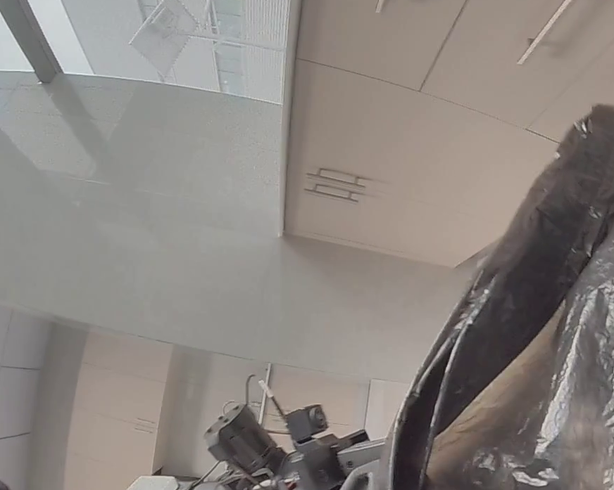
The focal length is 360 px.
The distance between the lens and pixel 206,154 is 141.7 cm.
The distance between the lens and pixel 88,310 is 117.1 cm.
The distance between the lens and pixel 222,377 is 286.9 cm.
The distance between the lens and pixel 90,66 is 144.9 cm.
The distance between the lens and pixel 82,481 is 228.0 cm.
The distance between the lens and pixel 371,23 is 50.4 cm.
